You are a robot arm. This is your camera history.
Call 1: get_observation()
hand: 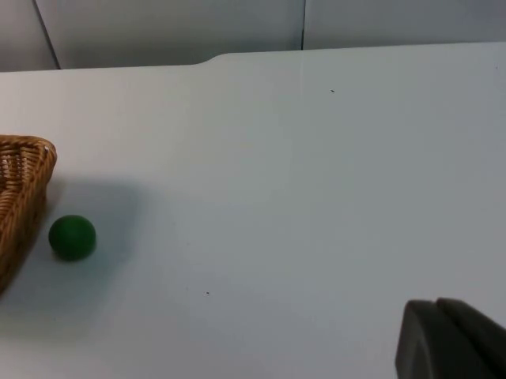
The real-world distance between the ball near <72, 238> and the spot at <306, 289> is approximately 0.232 m.
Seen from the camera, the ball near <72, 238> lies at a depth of 0.473 m.
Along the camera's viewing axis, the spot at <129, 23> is 0.774 m out.
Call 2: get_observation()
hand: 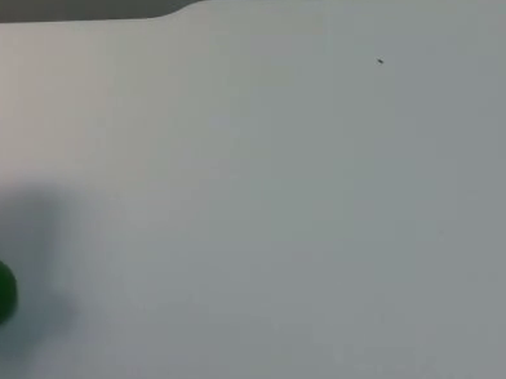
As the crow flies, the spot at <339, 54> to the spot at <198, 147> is 0.175 m.
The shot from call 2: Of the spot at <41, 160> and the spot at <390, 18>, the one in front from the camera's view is the spot at <41, 160>.
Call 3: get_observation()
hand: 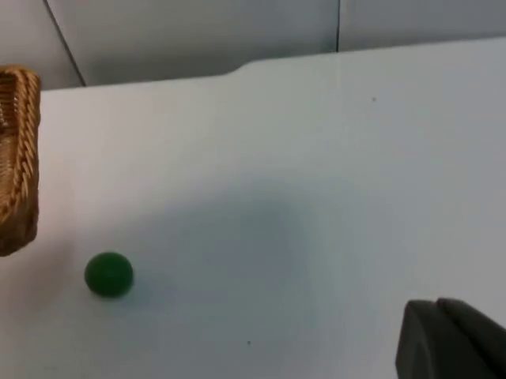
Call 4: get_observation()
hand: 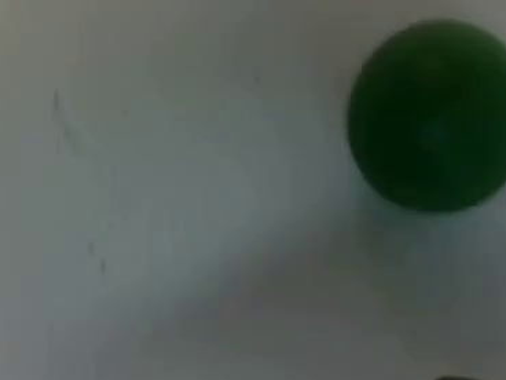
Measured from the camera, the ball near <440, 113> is 0.195 m away.
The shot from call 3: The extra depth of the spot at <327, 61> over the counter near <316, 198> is 0.178 m.
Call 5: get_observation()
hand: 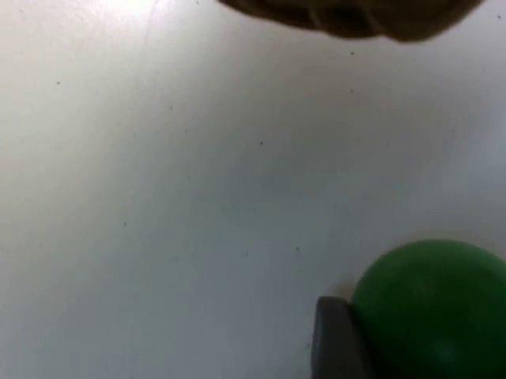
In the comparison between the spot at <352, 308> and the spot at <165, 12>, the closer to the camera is the spot at <352, 308>.
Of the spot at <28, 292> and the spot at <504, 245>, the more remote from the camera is the spot at <28, 292>.
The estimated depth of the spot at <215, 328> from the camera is 0.147 m.
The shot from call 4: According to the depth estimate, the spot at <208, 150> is 0.220 m from the camera.
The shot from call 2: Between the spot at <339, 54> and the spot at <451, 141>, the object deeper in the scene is the spot at <339, 54>.
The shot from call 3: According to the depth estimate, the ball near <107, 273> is 0.450 m from the camera.
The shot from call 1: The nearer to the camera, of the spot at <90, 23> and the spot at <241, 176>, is the spot at <241, 176>.
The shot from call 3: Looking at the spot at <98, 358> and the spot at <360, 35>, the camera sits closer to the spot at <98, 358>.
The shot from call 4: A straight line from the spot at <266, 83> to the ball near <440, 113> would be 0.050 m long.
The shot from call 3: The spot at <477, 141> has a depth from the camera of 0.565 m.
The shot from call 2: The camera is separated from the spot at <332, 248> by 0.535 m.
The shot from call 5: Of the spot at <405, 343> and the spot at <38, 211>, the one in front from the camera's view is the spot at <405, 343>.
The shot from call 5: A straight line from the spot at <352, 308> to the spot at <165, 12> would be 0.155 m long.
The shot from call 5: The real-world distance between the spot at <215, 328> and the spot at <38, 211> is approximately 0.081 m.
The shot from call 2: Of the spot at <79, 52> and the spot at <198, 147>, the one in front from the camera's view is the spot at <198, 147>.
